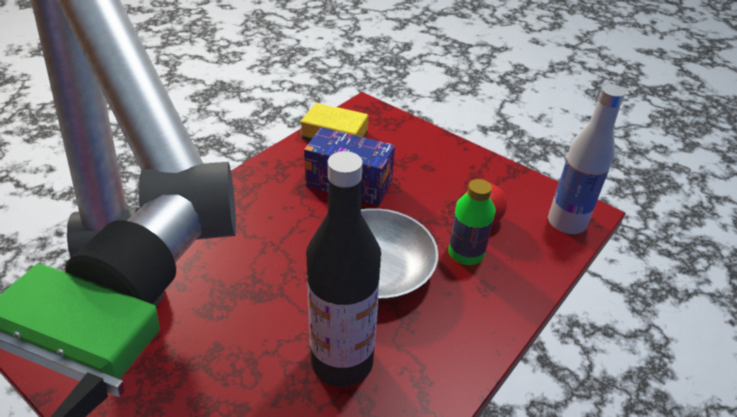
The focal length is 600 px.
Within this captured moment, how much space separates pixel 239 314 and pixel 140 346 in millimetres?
361

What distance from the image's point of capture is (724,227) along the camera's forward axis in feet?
6.927

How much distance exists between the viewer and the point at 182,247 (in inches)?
19.09

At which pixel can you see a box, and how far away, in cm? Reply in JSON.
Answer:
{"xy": [365, 148], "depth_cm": 92.7}

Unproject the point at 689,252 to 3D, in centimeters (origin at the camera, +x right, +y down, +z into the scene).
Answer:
(107.8, 14.7, 201.0)

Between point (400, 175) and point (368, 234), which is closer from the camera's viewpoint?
point (368, 234)

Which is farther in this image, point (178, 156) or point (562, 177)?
point (562, 177)

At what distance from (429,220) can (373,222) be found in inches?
3.77

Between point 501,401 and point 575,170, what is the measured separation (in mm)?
920

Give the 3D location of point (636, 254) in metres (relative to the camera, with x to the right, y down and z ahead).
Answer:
(0.892, 0.155, 1.992)

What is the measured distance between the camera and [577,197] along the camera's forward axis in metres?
0.862

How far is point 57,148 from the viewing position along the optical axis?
7.573 feet

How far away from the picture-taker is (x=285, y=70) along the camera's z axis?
9.246 feet

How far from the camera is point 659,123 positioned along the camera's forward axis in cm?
259.6

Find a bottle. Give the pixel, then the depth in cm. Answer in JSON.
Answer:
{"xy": [472, 223], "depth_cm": 80.0}

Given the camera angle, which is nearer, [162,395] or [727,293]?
[162,395]

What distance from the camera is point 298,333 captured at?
2.471 ft

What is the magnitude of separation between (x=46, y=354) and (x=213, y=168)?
194 millimetres

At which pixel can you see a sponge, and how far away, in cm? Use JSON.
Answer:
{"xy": [333, 121], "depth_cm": 104.3}

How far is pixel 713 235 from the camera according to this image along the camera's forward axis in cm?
207.5
